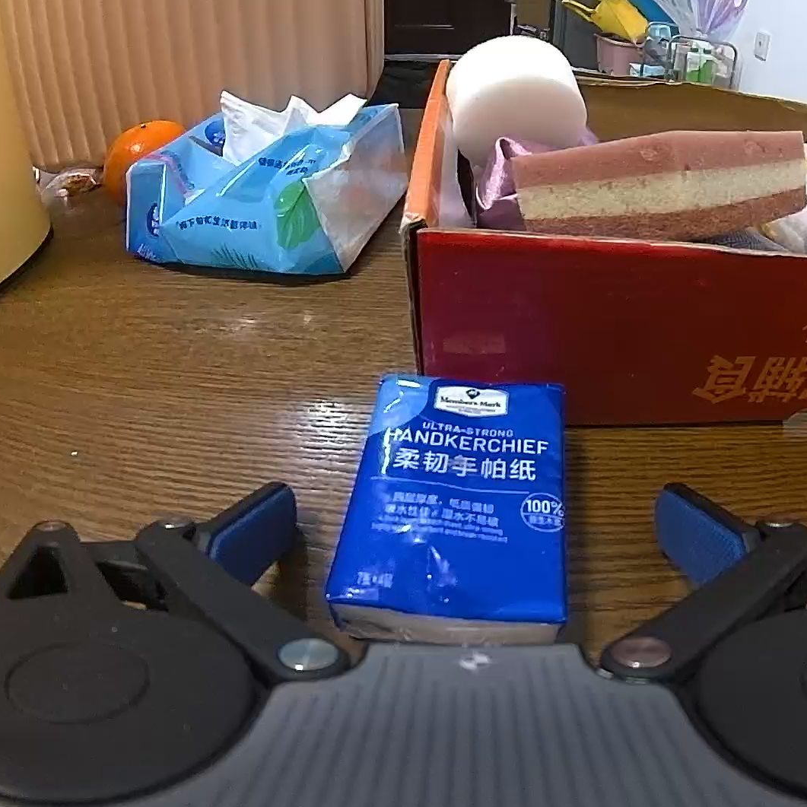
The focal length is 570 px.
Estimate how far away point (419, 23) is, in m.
4.046
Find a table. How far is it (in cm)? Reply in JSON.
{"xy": [100, 389], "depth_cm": 19.2}
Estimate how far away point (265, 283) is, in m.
0.249
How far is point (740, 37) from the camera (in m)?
1.584
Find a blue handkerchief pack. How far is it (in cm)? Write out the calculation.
Location: (458, 503)
Edge pixels: (348, 503), (566, 518)
Span in the image = √((566 − 348)² + (518 − 503)²) = 219 px
Real span ≈ 5.1 cm
Depth = focal length × real span ÷ span in the image = 570 × 5.1 ÷ 219 = 13.3 cm
